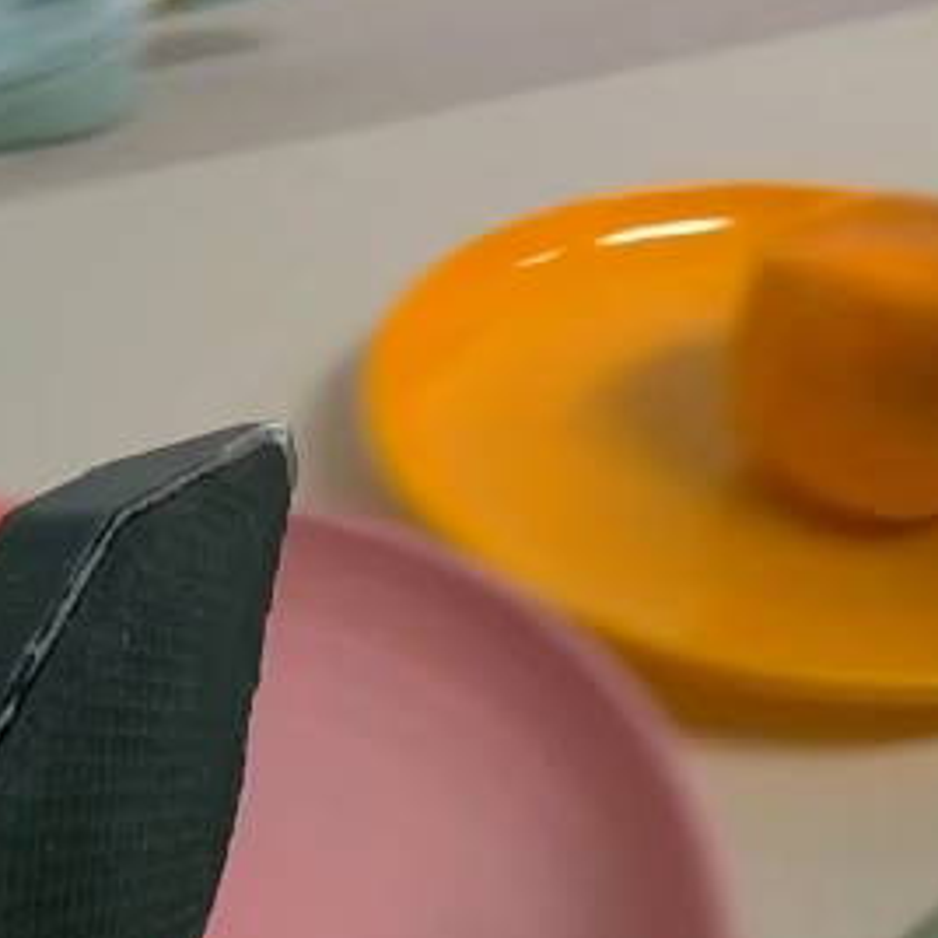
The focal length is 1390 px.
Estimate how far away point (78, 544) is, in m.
0.07
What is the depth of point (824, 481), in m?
0.28
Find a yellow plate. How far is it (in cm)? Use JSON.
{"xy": [582, 449], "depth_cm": 30.3}
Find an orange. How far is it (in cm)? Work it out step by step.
Location: (894, 362)
Edges: (897, 204), (897, 526)
Span in the image = 526 − 204 = 322 px
Real span ≈ 6.5 cm
Depth = focal length × real span ÷ span in the image = 1390 × 6.5 ÷ 322 = 28.1 cm
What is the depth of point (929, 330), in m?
0.26
